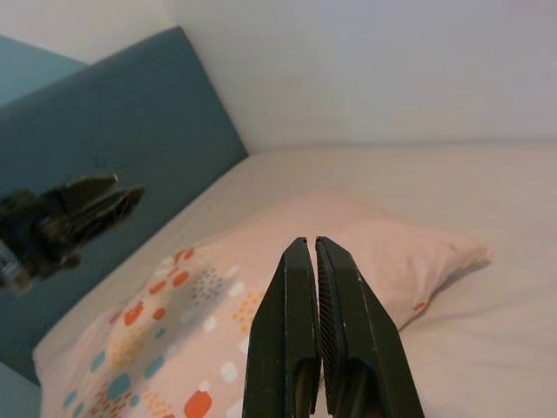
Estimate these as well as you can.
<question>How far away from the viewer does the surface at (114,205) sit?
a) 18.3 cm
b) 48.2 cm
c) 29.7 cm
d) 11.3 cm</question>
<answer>c</answer>
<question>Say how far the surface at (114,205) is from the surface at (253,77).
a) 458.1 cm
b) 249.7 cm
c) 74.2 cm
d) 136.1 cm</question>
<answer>c</answer>
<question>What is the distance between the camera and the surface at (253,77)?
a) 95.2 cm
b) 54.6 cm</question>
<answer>a</answer>
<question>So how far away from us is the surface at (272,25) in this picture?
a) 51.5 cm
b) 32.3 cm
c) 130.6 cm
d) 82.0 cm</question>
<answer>d</answer>
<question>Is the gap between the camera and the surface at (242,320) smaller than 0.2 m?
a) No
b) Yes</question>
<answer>a</answer>
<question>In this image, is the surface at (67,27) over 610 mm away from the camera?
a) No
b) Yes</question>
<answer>b</answer>
